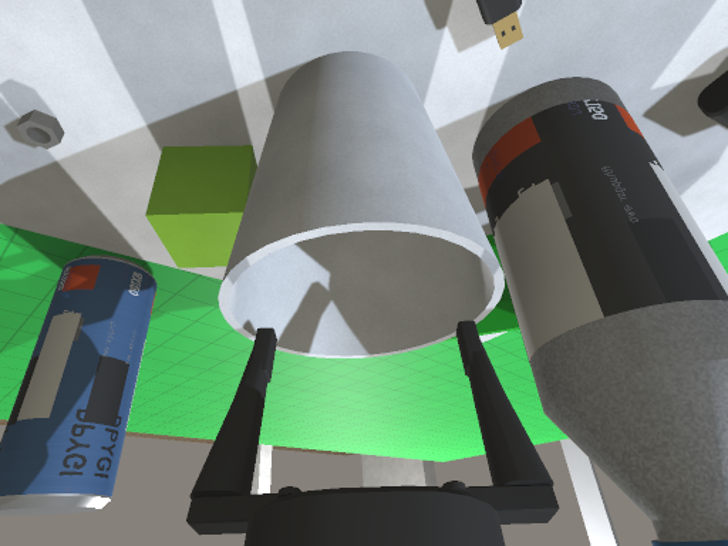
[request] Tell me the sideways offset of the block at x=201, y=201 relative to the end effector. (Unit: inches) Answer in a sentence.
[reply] With respect to the gripper tips, the lateral displacement of the block at x=201, y=201 is 2.6 inches left.
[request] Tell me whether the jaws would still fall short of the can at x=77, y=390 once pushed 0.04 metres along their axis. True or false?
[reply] false
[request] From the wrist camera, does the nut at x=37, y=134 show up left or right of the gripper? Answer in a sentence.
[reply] With respect to the fingers, the nut at x=37, y=134 is located on the left.
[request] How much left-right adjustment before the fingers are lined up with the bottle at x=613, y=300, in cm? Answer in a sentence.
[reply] Relative to the jaws, the side-to-side position of the bottle at x=613, y=300 is 7.3 centimetres right.
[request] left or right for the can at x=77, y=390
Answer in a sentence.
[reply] Relative to my fingers, the can at x=77, y=390 is on my left.
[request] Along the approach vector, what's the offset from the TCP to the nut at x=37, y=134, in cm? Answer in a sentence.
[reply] The forward offset of the nut at x=37, y=134 from the gripper's fingertips along the gripper's axis is 8.1 centimetres.
